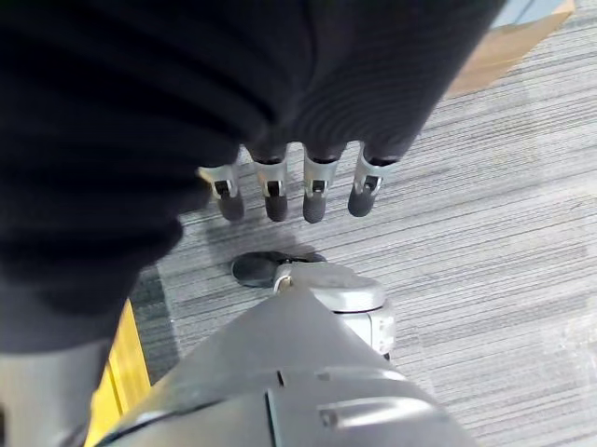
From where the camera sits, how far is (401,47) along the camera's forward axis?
0.221 feet

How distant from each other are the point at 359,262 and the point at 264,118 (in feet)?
1.637

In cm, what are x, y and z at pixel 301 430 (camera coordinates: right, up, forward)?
(0.5, -6.0, 9.1)

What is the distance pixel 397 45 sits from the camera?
0.067 meters

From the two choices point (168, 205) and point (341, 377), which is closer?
point (168, 205)

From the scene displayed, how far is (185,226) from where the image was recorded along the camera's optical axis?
21.94 inches

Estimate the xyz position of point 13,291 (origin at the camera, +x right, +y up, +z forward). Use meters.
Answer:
(-0.069, -0.014, 0.075)

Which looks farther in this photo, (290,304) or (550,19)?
(550,19)

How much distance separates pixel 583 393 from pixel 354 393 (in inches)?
28.84

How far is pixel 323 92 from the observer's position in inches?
3.24

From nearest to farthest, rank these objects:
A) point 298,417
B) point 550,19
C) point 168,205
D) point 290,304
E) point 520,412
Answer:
point 168,205
point 298,417
point 290,304
point 550,19
point 520,412

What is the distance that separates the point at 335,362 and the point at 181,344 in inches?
20.13

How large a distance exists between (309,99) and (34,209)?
0.072 metres

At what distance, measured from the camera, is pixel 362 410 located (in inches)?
3.92

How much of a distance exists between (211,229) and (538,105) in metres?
0.635

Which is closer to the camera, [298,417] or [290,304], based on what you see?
[298,417]

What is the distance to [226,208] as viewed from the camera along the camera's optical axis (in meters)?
0.207

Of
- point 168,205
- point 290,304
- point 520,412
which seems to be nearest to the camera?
point 168,205

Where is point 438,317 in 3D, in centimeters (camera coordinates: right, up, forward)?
(28.6, -14.8, 54.7)

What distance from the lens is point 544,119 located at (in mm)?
527

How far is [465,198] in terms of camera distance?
53.7 centimetres

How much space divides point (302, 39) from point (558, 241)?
694 millimetres

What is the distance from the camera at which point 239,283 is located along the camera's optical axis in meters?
0.550
